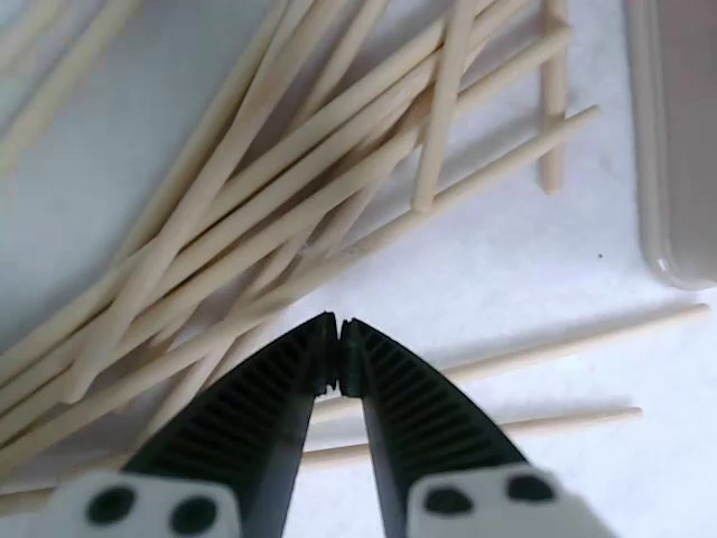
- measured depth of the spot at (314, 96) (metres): 0.128
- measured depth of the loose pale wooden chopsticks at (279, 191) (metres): 0.129
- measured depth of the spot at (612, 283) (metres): 0.157
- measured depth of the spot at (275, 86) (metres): 0.122
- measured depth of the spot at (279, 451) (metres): 0.091
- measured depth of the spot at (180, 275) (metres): 0.127
